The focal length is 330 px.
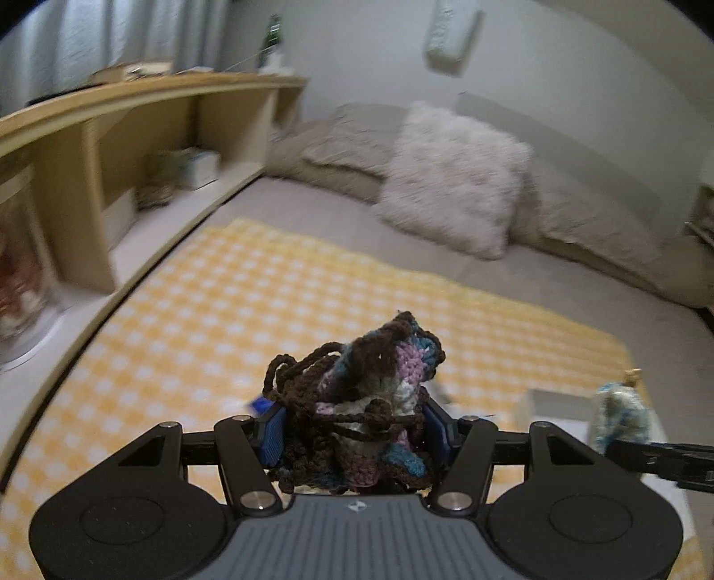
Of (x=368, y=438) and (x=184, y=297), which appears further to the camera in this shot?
(x=184, y=297)

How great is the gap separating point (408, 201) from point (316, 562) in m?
0.827

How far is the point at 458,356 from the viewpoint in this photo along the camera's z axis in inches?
19.85

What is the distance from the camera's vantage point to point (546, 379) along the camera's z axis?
498 millimetres

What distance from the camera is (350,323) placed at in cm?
50.2

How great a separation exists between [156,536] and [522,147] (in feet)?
3.243

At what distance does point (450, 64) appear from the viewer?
34.95 inches

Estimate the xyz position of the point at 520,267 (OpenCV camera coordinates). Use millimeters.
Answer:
(440, -156, 807)

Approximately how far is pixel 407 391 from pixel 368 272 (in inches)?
20.29

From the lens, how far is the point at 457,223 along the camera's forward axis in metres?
0.759

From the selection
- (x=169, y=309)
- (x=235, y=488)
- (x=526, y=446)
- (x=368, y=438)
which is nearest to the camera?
(x=235, y=488)

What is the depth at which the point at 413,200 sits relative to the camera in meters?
0.777

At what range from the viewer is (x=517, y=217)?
893 mm

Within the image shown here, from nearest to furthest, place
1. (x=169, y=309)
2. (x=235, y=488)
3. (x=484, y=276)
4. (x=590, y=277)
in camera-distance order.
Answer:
(x=235, y=488) → (x=169, y=309) → (x=484, y=276) → (x=590, y=277)

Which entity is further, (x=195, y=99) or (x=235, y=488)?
(x=195, y=99)

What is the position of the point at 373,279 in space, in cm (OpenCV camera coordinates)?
(3.1, -8.4, 60.8)

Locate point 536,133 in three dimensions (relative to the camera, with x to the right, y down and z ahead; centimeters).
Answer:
(69.9, -74.8, 99.6)

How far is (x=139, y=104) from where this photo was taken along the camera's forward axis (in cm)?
29.2

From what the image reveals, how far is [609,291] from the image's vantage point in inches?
33.42

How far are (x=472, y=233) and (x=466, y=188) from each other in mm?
113

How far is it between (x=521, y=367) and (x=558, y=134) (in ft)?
3.554

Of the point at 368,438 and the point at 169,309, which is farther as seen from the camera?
the point at 169,309

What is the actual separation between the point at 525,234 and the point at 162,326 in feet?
3.233
